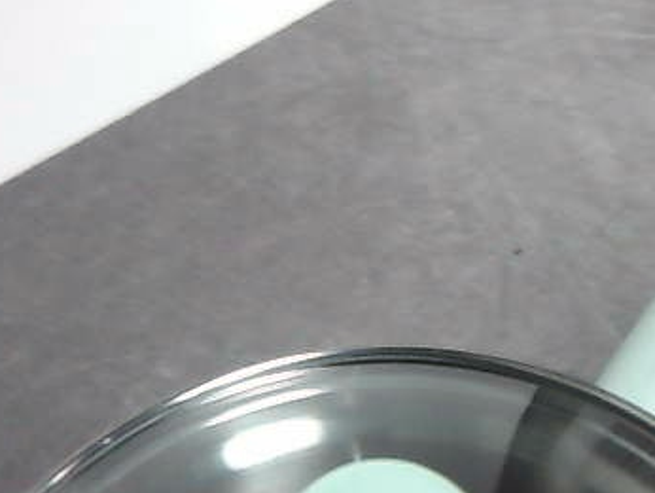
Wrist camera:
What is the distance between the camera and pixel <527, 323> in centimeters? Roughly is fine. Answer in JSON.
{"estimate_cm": 41}

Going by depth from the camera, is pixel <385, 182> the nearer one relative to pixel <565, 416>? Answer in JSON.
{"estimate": false}

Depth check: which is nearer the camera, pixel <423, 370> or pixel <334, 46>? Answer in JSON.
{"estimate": "pixel <423, 370>"}

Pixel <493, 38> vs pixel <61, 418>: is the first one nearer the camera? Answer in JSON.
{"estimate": false}

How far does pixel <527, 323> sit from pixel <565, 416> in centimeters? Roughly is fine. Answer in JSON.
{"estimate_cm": 24}

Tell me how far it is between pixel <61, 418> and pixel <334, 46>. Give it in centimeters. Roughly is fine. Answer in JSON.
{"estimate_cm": 38}

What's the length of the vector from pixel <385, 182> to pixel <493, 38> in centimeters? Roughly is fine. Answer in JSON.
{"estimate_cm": 21}

